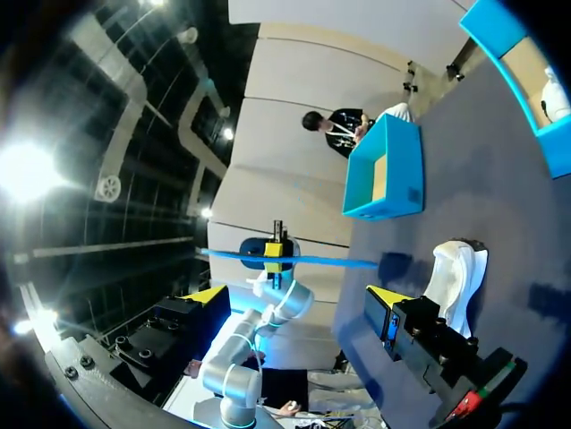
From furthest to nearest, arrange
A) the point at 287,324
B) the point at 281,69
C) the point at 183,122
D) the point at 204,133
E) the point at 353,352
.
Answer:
the point at 204,133, the point at 183,122, the point at 287,324, the point at 281,69, the point at 353,352

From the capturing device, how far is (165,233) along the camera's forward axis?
4553 millimetres

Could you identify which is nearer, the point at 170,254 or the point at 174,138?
the point at 174,138

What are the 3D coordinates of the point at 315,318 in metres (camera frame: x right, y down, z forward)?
(0.338, 1.221, 1.961)

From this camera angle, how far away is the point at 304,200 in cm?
191.9

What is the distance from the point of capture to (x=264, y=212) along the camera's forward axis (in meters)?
1.843

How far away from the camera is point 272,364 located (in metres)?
1.928

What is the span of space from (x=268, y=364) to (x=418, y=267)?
2476 millimetres

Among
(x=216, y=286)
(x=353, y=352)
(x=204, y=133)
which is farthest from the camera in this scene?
(x=204, y=133)

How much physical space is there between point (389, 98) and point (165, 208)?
5.361m

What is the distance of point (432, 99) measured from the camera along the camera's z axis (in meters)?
1.146

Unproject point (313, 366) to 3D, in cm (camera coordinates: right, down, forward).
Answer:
(35.0, 209.8, 195.8)

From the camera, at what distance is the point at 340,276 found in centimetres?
183.0

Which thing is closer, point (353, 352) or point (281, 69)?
point (353, 352)

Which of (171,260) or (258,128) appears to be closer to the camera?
(258,128)

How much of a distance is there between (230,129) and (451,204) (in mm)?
6037

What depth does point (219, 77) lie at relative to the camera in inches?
158.33

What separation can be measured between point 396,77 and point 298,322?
316.4cm

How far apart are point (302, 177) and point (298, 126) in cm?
57.4

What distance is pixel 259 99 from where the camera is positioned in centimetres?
183.8

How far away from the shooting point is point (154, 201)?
3888 mm

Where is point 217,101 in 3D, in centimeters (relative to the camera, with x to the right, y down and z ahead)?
(-208.7, -335.7, 464.0)

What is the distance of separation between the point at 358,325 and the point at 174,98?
5.057 meters
